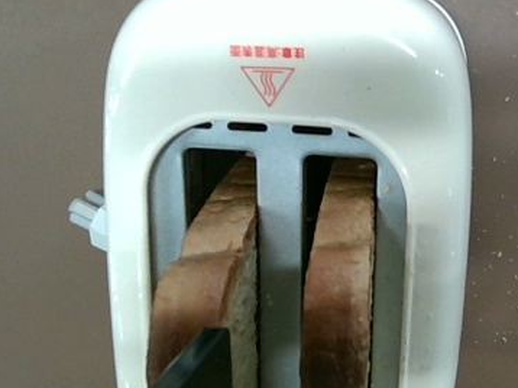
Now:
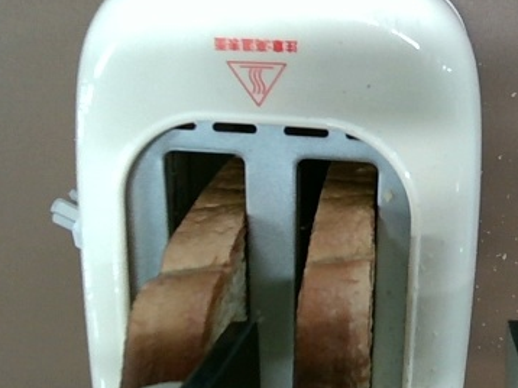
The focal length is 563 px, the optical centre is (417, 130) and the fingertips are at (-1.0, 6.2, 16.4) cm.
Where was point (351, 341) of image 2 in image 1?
[353, 314]
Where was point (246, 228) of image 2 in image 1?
[257, 218]
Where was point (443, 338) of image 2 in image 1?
[437, 319]
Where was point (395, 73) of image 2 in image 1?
[393, 77]
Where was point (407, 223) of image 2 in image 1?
[403, 213]
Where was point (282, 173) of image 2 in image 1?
[290, 167]
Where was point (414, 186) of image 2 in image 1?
[410, 179]
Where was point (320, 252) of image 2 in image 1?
[325, 238]
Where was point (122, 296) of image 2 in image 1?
[144, 282]
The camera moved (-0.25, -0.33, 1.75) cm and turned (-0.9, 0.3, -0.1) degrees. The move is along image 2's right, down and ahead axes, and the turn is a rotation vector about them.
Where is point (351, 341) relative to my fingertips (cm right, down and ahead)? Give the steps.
Match in image 1: (353, 314)
Lens distortion: small
With the camera's turn undone = (353, 314) rotated by (0.9, -0.3, 0.1) degrees = (350, 304)
Parallax in y = 304 - 341 = -37 px
Pixels from centre = 304 - 130 = 174 px
Depth = (focal length × move down - pixels from centre × move ahead) / parallax = (563 × (-0.33) - 174 × 1.75) / (-37) = (-185.79 - 304.5) / (-37) = -490.29 / (-37) = 13.3 cm
Right of the camera = (x - centre x) × depth / focal length = (351 - 417) × 13.3 / 563 = -1.6 cm
Down from the camera = (y - centre y) × depth / focal length = (341 - 130) × 13.3 / 563 = 5.0 cm
From the fingertips = (right, down, depth) - fingertips = (-1.6, 5.0, 13.3) - (-1.0, 6.2, 16.4) = (-0.6, -1.2, -3.1) cm
Between the fingers? maybe
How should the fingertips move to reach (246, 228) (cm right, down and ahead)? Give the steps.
Match in image 1: (257, 218)
Lens distortion: small
With the camera's turn undone = (257, 218) rotated by (0.9, -0.3, 0.1) degrees = (254, 209)
Parallax in y = 209 - 228 = -19 px
Pixels from centre = 209 - 130 = 79 px
Depth = (focal length × move down - pixels from centre × move ahead) / parallax = (563 × (-0.33) - 79 × 1.75) / (-19) = (-185.79 - 138.25) / (-19) = -324.04 / (-19) = 17.1 cm
Right of the camera = (x - centre x) × depth / focal length = (246 - 417) × 17.1 / 563 = -5.2 cm
Down from the camera = (y - centre y) × depth / focal length = (228 - 130) × 17.1 / 563 = 3.0 cm
From the fingertips = (right, down, depth) - fingertips = (-5.2, 3.0, 17.1) - (-1.0, 6.2, 16.4) = (-4.2, -3.2, 0.7) cm
Between the fingers? no
